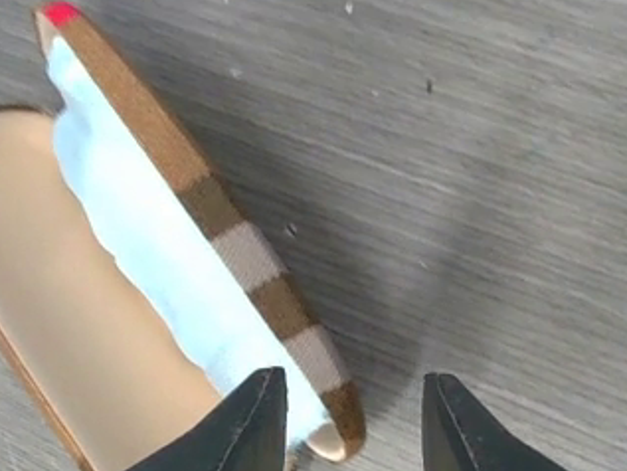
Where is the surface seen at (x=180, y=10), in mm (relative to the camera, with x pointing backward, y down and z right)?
(-267, -74, -43)

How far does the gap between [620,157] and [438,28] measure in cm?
6.6

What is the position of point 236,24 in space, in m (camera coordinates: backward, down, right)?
(-0.260, -0.068, -0.025)

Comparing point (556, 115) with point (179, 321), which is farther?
point (179, 321)

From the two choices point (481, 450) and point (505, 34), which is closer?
point (481, 450)

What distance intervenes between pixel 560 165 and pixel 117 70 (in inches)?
5.00

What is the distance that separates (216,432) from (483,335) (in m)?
0.141

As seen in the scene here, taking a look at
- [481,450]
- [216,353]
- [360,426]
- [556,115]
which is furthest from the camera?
[216,353]

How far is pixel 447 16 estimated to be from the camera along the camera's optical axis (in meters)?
0.235

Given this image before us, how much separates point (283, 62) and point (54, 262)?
97 mm

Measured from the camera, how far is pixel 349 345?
24.8 cm

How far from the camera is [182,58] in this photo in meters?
0.267

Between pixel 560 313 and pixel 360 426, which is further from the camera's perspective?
pixel 560 313

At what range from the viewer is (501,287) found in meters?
0.231

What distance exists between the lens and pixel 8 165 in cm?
26.3

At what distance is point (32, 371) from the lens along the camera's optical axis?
227mm

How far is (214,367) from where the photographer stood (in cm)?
24.7

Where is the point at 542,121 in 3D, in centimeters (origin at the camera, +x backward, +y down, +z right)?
(-22.6, -3.3, 6.7)

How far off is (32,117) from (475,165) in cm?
14.9

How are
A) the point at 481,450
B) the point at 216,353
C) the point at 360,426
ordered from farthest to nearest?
the point at 216,353
the point at 360,426
the point at 481,450

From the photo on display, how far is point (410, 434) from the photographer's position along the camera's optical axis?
0.792ft

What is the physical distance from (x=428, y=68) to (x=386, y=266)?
0.061 metres

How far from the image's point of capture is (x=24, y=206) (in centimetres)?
25.9
